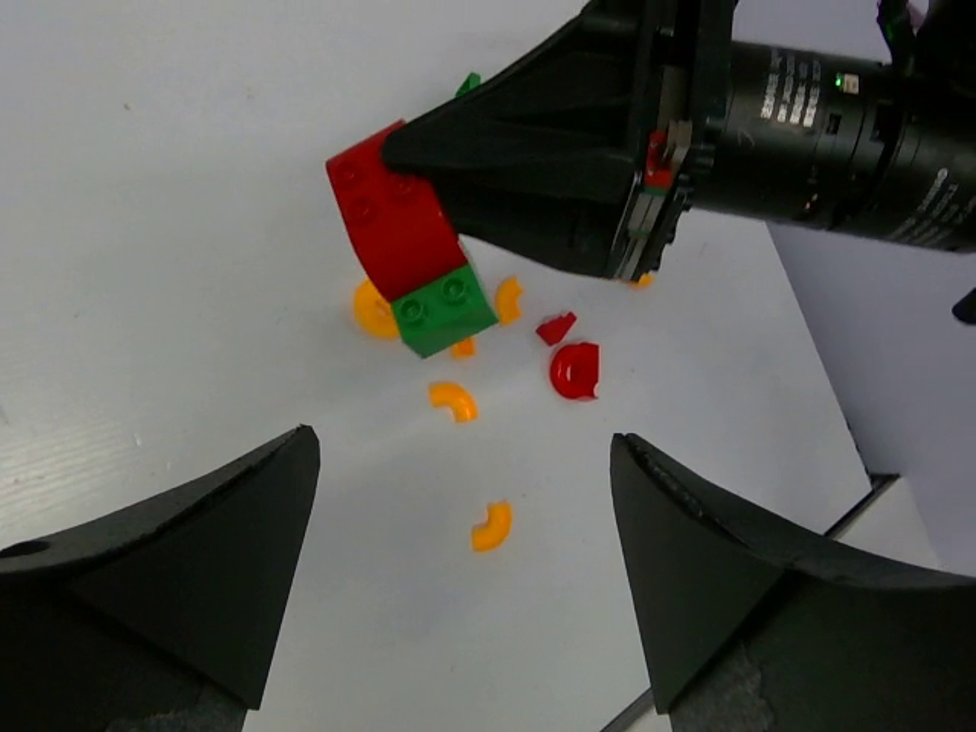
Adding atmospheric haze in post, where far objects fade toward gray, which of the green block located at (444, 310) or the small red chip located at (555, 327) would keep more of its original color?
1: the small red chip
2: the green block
2
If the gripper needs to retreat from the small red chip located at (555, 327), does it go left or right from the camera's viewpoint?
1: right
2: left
2
